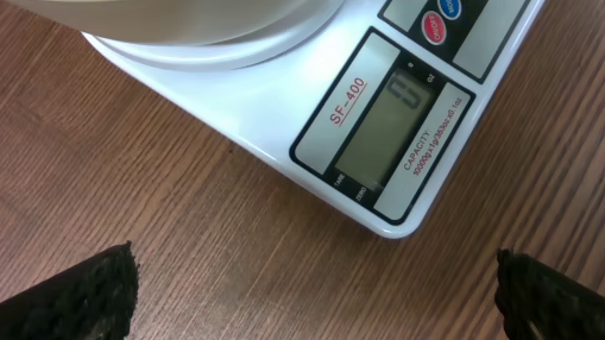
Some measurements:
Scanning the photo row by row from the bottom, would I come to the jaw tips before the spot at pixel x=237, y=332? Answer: No
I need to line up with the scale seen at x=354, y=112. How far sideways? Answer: Right 1.3 centimetres
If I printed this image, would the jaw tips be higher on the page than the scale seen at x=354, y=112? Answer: No
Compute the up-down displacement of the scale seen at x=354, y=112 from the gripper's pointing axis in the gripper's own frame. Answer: Up 0.8 centimetres
